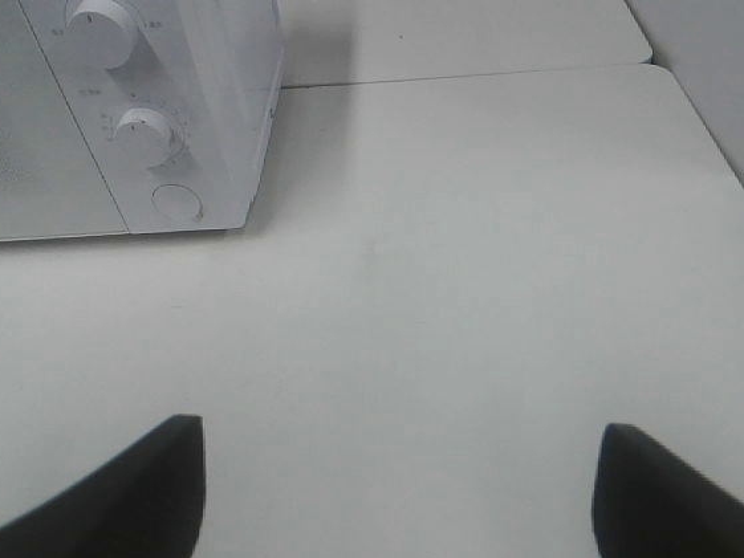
Q1. How far back from the lens is the microwave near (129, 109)? I need it in meters. Just the number.
A1. 0.448

Q2. How far back from the lens is the larger round white knob near (102, 32)? I need it in meters. Just the number.
A2. 0.394

Q3. What lateral and vertical jog brings the TCP onto the line toward the larger round white knob near (102, 32)? I need it in meters. Just the number. Use signs: + is right and down.
A3. (-0.171, -0.076)

Q4. How far is the microwave displaced sideways from the gripper fingers? I need it in meters. Just the number. Positive means right.
A4. -0.177

